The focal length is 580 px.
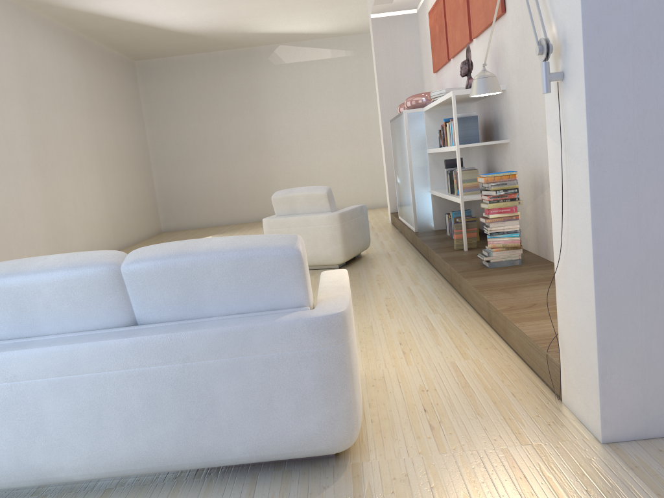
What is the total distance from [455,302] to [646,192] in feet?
7.44

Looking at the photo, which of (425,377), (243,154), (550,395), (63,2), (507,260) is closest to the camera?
(550,395)

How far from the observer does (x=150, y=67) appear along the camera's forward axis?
11878mm

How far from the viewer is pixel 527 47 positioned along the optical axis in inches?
169

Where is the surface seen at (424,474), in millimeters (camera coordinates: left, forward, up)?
(-314, 1953, -765)

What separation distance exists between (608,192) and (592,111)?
270mm

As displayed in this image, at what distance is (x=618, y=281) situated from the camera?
1.93 m

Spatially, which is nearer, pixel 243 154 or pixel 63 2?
pixel 63 2

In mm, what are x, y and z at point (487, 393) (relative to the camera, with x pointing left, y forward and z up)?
(-682, 2524, -636)

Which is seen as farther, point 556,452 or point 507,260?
point 507,260

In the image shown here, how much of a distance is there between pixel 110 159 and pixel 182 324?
345 inches

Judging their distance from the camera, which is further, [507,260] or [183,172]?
[183,172]

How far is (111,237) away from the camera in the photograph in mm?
9604

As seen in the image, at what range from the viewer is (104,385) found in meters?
1.98

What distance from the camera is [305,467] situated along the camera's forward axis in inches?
82.0

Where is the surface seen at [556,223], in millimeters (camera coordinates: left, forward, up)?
(-860, 2207, 98)

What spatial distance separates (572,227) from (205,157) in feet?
35.6

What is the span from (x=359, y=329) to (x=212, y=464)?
178 centimetres

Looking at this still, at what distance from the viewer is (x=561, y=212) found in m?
2.14

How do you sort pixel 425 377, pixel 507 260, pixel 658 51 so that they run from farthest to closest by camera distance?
1. pixel 507 260
2. pixel 425 377
3. pixel 658 51

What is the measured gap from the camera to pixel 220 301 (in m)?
2.05

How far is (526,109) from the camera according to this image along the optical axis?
175 inches

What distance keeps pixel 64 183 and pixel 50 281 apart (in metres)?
6.86
